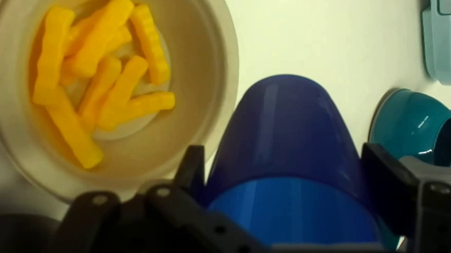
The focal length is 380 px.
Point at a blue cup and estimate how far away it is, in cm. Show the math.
Position in the image: (417, 130)
Opposite edges: (419, 159), (432, 97)
Size in the image = √((432 − 419)² + (159 − 97)²) = 63 px
True size ≈ 7.5 cm
Distance = focal length × true size / size in the image = 380 × 7.5 / 63 = 45.2 cm
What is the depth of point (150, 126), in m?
0.26
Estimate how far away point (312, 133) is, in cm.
14.9
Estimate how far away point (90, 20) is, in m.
0.21
